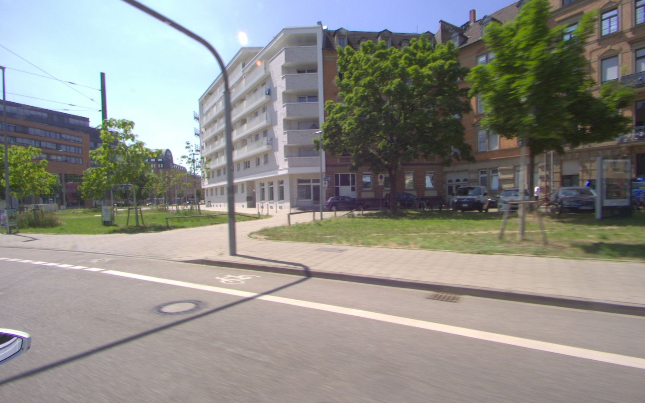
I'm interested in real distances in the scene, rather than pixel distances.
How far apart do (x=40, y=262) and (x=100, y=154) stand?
11234 millimetres

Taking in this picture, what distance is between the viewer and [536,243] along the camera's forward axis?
326 inches

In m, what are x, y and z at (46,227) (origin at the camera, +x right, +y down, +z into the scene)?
(-16.58, 1.14, 19.82)

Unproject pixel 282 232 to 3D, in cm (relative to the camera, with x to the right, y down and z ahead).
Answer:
(-166, 98, 1347)

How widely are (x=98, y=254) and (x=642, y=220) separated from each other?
19243mm

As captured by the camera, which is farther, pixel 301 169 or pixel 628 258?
pixel 301 169

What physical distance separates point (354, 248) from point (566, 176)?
26.5 meters

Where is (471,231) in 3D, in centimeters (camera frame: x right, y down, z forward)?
(536, 84, 1189)

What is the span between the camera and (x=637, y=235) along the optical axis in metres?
9.42

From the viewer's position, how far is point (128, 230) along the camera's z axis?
17.1 meters

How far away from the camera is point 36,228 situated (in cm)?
1852

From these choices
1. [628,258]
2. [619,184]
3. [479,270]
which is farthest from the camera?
[619,184]

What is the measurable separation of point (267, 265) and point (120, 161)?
46.9ft

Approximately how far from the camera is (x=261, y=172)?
136 feet

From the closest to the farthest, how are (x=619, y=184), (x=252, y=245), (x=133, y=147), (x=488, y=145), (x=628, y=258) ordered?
(x=628, y=258), (x=252, y=245), (x=619, y=184), (x=133, y=147), (x=488, y=145)

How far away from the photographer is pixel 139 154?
18333 millimetres

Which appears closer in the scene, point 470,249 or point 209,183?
point 470,249

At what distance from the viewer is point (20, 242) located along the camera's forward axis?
14.2 metres

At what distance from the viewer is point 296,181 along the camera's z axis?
3641 cm

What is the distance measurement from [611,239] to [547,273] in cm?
471

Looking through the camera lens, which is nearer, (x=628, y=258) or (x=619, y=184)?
(x=628, y=258)

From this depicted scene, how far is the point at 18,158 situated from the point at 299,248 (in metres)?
23.0

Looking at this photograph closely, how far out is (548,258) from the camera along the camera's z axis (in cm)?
717
